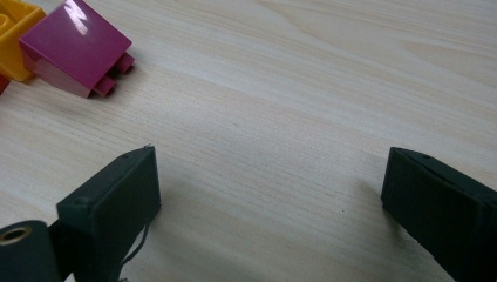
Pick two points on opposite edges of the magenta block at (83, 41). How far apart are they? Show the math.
Real size: about 4.0 cm
Edge pixels: (49, 82), (102, 19)
Size in the image = sqrt((102 - 49)^2 + (82 - 19)^2) = 82 px
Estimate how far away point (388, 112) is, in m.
0.122
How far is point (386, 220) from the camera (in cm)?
9.9
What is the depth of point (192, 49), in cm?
13.9
